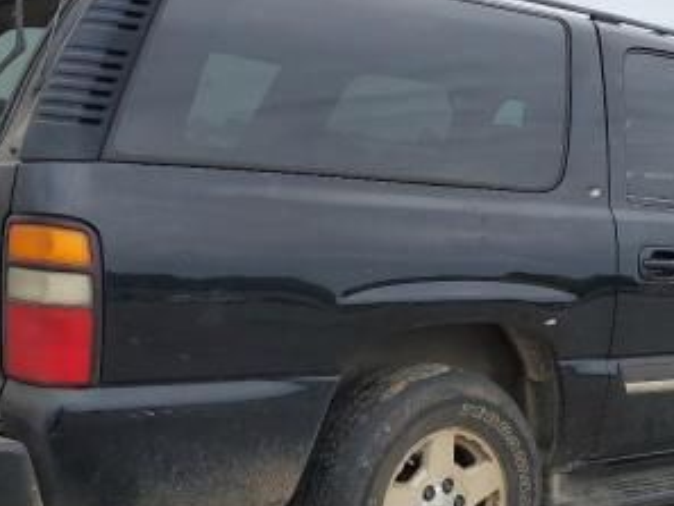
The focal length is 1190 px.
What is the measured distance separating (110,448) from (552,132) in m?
1.67

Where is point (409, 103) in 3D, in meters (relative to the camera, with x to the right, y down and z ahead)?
(0.20, -0.41, 3.32)

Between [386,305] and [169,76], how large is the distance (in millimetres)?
793

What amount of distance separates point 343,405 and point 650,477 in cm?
126

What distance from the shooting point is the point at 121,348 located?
2739mm

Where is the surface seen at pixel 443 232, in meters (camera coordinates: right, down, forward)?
(0.29, -0.06, 3.23)

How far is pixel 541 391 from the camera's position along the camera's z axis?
361cm

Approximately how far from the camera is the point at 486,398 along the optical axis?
131 inches

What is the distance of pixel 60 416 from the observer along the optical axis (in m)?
2.69

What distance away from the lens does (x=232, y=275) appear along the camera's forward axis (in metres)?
2.86

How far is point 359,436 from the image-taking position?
3103mm

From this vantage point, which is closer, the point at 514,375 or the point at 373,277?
the point at 373,277

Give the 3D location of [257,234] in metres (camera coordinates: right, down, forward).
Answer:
(-0.19, -0.04, 2.90)

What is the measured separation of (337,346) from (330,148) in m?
0.51

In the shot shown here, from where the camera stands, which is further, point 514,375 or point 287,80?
point 514,375

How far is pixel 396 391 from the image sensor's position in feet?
10.4

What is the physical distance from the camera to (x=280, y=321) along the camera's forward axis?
294cm

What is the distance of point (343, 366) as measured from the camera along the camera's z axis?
10.2 ft

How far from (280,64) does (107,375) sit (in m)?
0.91

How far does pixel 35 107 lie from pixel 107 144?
19 centimetres
